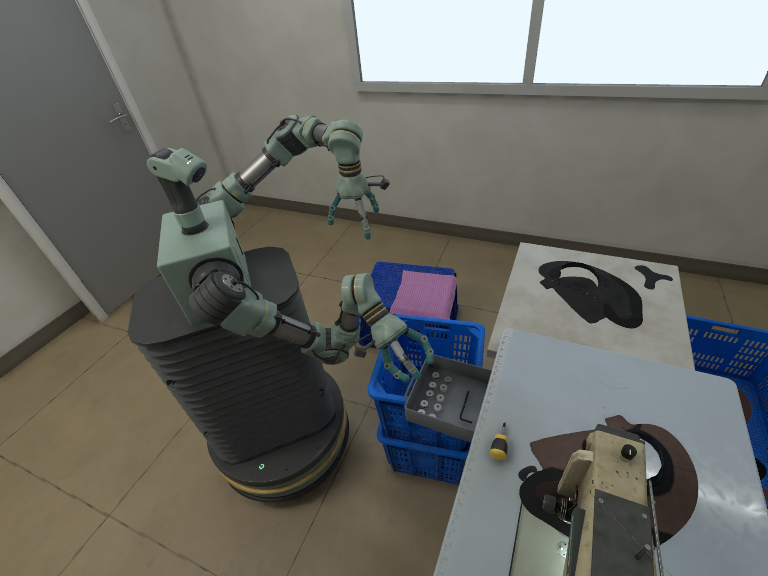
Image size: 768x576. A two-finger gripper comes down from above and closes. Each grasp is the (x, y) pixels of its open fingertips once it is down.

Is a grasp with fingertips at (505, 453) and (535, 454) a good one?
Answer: No

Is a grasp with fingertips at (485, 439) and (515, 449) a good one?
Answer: Yes

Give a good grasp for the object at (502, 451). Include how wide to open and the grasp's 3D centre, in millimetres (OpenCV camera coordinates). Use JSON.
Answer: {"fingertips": [[486, 445], [511, 452]], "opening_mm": 53, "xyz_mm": [253, 356, 872]}

